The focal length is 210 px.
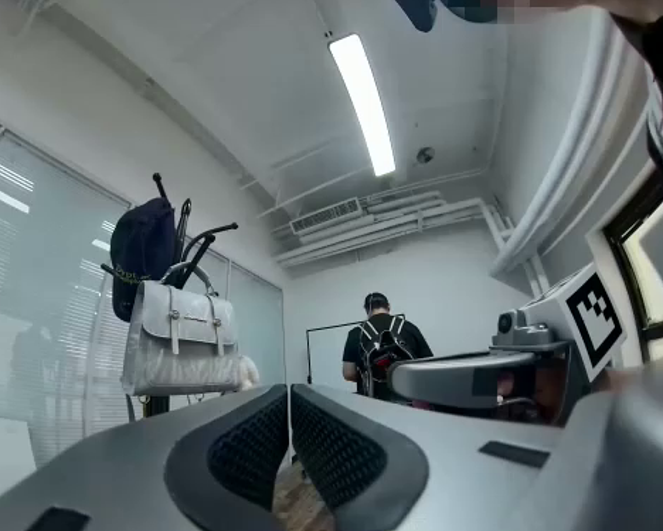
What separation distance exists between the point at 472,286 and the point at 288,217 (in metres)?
2.661

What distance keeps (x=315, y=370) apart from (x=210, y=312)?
2706mm

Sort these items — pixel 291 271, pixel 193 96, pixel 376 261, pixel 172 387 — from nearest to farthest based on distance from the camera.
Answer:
pixel 172 387 < pixel 193 96 < pixel 376 261 < pixel 291 271

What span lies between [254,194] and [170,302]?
2808 millimetres

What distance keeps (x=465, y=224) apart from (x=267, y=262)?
2722mm

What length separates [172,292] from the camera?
0.294 m

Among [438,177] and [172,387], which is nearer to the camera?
[172,387]

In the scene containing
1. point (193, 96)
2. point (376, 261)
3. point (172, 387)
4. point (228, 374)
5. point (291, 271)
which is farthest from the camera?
point (291, 271)

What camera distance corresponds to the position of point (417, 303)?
8.501ft

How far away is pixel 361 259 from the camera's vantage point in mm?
3049

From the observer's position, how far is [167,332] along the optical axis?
0.250m

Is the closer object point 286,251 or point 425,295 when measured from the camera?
point 425,295

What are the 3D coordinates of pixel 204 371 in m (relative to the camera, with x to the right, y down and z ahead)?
(-0.203, 0.175, 0.285)

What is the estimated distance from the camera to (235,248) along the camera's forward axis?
225.4 centimetres

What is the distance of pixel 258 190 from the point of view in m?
2.708

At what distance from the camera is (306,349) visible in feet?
9.379

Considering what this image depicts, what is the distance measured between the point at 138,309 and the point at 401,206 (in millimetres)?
2807

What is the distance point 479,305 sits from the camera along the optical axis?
2.351 meters

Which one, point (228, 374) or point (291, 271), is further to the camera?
point (291, 271)

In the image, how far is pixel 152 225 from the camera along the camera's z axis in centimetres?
32.2

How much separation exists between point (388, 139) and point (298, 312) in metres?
2.455

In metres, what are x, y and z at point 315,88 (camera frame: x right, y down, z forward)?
(-0.089, -1.642, 1.686)

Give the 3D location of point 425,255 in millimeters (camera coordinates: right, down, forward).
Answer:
(1234, -137, 2765)
